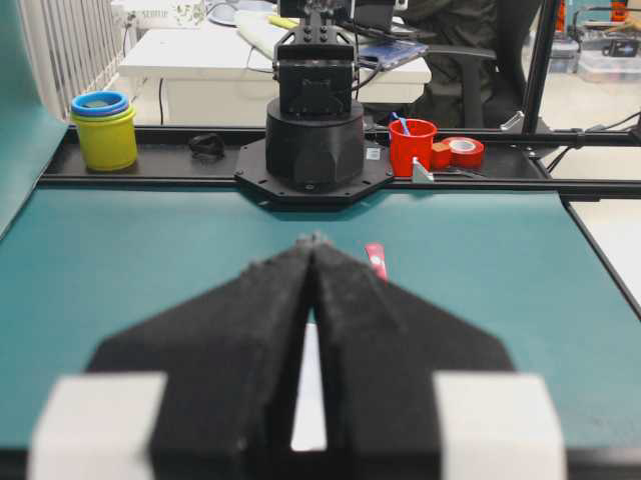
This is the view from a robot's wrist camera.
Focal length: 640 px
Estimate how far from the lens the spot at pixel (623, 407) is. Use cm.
50 centimeters
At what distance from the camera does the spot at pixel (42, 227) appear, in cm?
72 centimeters
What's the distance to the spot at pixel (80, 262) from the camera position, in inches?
26 inches
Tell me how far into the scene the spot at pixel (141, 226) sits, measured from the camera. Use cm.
73 centimeters
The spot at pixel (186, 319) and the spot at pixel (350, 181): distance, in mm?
724 millimeters
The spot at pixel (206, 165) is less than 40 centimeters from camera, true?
no
